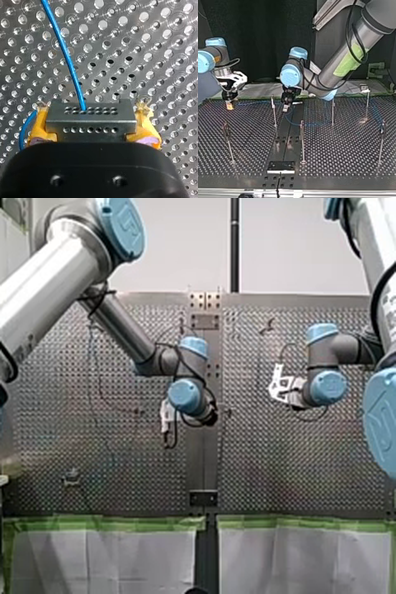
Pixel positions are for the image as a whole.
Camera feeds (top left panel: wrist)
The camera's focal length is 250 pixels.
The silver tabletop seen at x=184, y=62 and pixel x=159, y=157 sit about 19.1 centimetres from each other.
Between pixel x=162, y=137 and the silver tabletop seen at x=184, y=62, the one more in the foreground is the silver tabletop seen at x=184, y=62.
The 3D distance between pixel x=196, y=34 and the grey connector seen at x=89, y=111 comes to 16.7 centimetres.
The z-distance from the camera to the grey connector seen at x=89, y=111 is 13.0 centimetres.
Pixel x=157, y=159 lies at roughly 8.6 centimetres from the camera.
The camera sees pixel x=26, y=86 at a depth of 28.9 centimetres.
